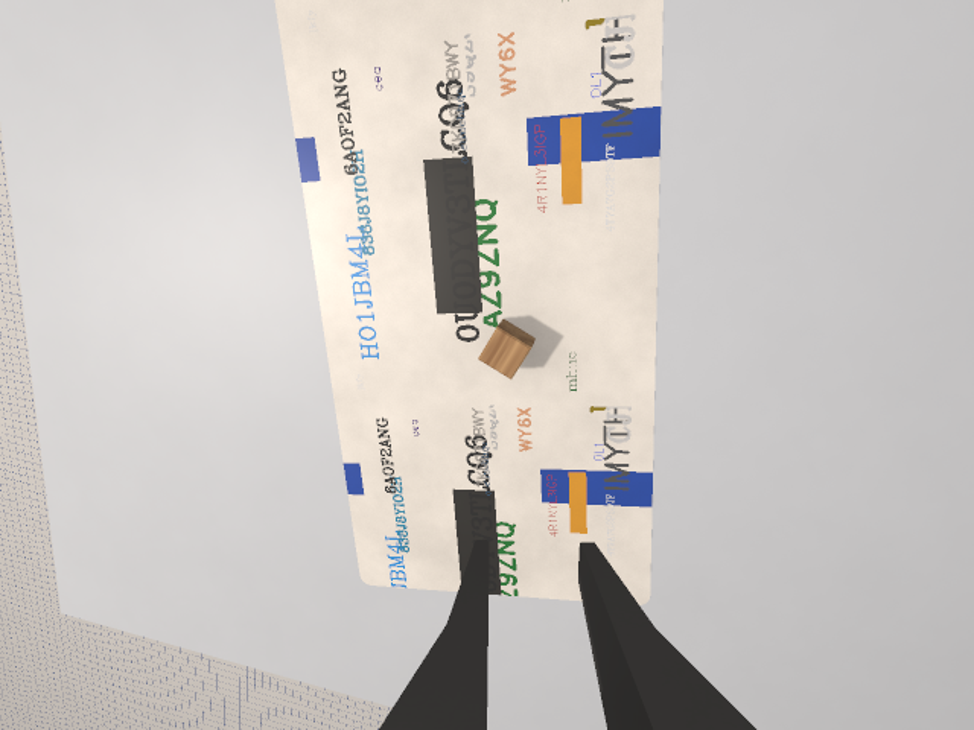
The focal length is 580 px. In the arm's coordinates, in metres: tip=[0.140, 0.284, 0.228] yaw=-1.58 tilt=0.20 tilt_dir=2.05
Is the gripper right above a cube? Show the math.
Cube: pixel (507, 349)
Going straight down, the gripper lands at: (580, 306)
Error right in the image ~ -0.045 m
Error up in the image ~ -0.025 m
Image right, in the arm's axes = (cos(yaw), sin(yaw)) = (cos(-1.58), sin(-1.58)) = (-0.009, -1.000)
Image up, in the arm's axes = (-sin(yaw), cos(yaw)) = (1.000, -0.009)
Move = error right * image right + error up * image up = -0.045 * (-0.009, -1.000) + (-0.025) * (1.000, -0.009) = (-0.025, 0.045) m
Goal = tip + move = (0.140, 0.284) + (-0.025, 0.045) = (0.115, 0.329) m
Length of the move = sqrt((-0.025)**2 + 0.045**2) = 0.051 m
Lined up (within 0.02 m)? 0.051 >= 0.02, so no
